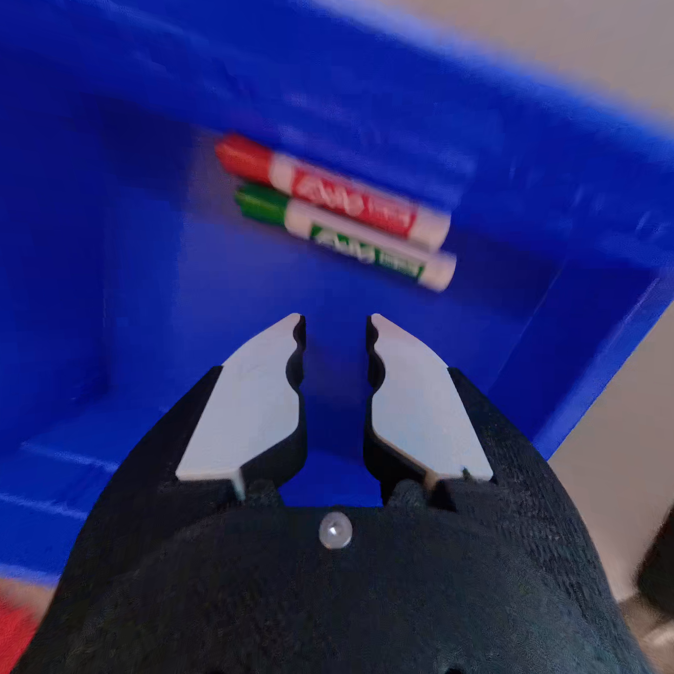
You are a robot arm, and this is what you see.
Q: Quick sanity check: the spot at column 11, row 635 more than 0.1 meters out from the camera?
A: Yes
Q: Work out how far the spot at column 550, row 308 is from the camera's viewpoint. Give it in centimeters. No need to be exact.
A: 17 centimeters
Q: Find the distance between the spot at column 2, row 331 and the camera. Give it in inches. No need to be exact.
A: 5 inches
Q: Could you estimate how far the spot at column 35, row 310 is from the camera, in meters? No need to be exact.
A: 0.14 meters
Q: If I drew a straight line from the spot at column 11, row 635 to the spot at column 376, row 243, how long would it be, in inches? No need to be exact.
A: 17 inches
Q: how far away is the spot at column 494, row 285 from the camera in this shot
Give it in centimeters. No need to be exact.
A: 17 centimeters
